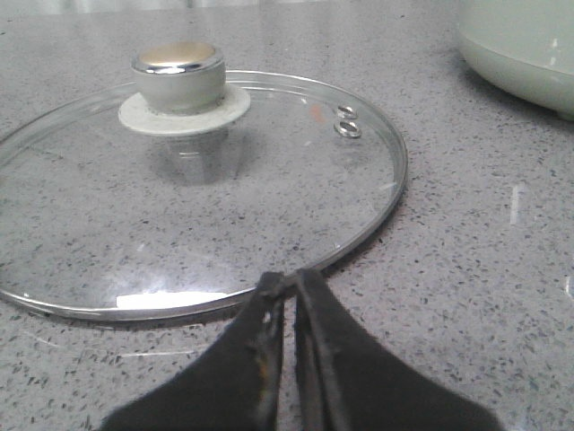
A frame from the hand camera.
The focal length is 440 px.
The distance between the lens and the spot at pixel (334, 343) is 7.6 centimeters.
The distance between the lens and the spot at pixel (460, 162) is 25.3 centimeters.
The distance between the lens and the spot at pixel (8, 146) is 28.8 centimeters.
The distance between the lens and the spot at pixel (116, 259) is 19.7 centimeters.
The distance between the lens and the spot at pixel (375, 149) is 26.8 centimeters.
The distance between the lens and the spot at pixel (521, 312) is 16.5 centimeters.
